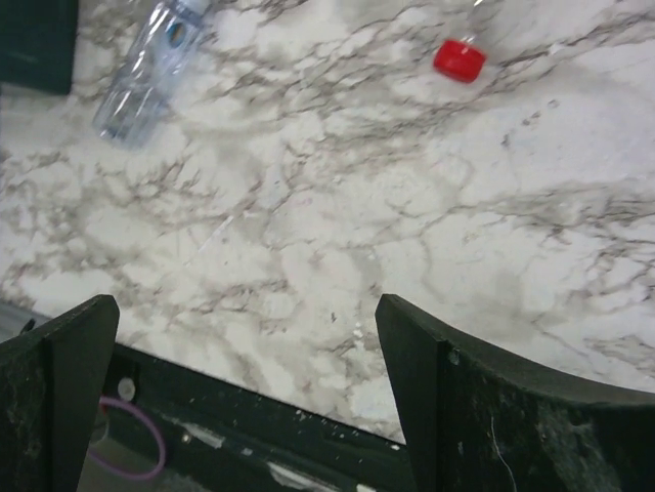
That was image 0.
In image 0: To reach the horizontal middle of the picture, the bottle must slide right.
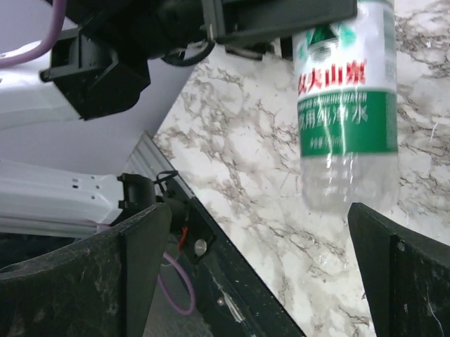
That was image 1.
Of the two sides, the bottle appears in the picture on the right.
